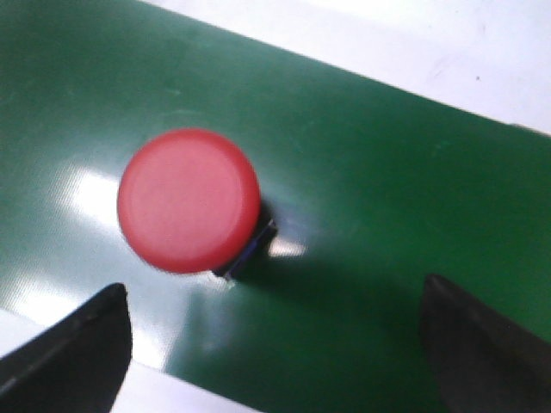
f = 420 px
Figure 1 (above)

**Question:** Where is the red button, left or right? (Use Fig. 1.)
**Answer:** Left

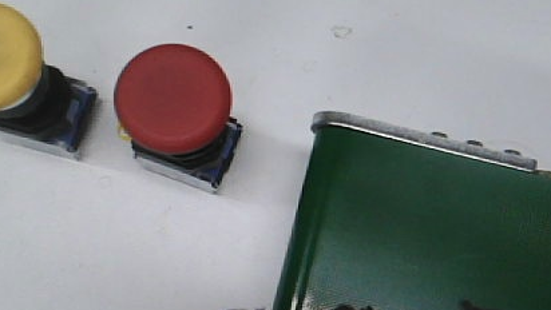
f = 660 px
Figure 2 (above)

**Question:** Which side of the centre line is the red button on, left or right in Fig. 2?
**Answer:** Left

